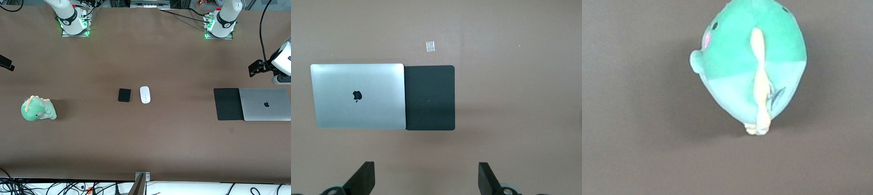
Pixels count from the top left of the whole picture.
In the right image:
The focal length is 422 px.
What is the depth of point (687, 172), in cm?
59.1
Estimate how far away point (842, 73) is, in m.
0.565
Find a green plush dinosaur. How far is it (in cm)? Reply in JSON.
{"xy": [754, 62], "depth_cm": 38.3}
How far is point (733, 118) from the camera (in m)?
0.577
